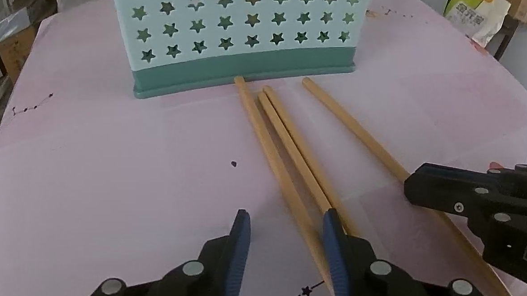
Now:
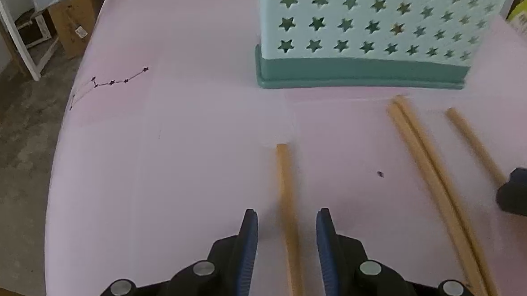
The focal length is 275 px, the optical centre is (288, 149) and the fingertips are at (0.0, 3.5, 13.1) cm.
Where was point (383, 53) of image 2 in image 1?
[244, 46]
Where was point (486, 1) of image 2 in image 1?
out of view
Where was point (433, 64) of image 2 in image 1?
[307, 49]
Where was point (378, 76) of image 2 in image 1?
[247, 71]
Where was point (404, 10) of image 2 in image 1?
[254, 0]
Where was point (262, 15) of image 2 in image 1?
[122, 31]
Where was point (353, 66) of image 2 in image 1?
[217, 65]
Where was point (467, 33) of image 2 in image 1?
[339, 11]
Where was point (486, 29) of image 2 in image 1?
[363, 4]
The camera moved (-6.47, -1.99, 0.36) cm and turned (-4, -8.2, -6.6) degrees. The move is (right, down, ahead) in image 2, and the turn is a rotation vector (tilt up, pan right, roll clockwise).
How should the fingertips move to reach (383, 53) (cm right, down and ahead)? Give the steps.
In image 1: (244, 46)
Lens distortion: too large to triangulate
Depth by eye ~ 18.3 cm
Right of the camera ~ 6.9 cm
Down from the camera ~ -7.0 cm
Offset = (right, down, depth) - fingertips = (6.9, -7.0, 18.3) - (0.0, 3.5, 13.1) = (6.9, -10.5, 5.2) cm
Would closing now pinch that exact spot? no
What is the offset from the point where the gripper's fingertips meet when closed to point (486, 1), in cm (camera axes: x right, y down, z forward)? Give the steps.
In image 1: out of view, so can't triangulate
Depth by eye ~ 14.3 cm
Right of the camera ~ 14.8 cm
Down from the camera ~ -11.0 cm
Offset = (right, down, depth) - fingertips = (14.8, -11.0, 14.3) - (0.0, 3.5, 13.1) = (14.8, -14.5, 1.2) cm
Would closing now pinch that exact spot? no
